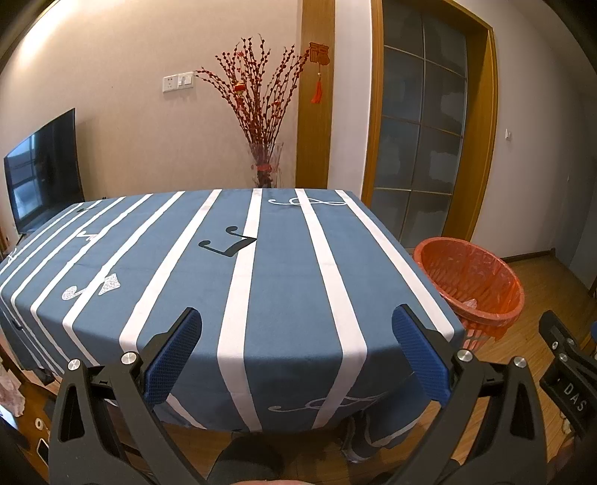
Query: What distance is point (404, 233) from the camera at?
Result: ~173.6 cm.
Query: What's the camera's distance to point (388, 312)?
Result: ~27.5 cm.
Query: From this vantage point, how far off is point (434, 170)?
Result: ~148.1 cm.
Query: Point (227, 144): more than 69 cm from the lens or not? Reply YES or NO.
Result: YES.
